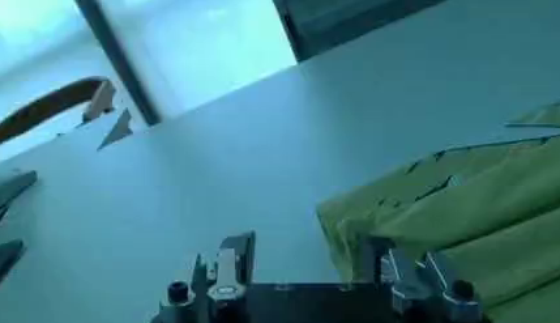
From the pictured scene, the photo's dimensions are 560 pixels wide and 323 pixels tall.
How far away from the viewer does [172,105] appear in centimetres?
175.7

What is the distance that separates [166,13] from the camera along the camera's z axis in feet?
5.316

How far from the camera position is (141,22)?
1.636 metres

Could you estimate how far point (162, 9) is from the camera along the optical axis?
1614 mm

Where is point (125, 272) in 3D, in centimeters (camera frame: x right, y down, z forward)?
(-12.2, 8.7, 34.5)

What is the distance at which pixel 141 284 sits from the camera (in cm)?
33.0

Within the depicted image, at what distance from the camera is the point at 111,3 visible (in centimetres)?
159.8

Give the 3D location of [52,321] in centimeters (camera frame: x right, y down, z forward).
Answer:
(-16.0, 11.2, 30.8)

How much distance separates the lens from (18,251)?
40.1 cm

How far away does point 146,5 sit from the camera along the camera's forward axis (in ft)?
5.283

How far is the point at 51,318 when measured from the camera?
310mm

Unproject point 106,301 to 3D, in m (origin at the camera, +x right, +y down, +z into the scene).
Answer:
(-0.127, 0.101, 0.319)
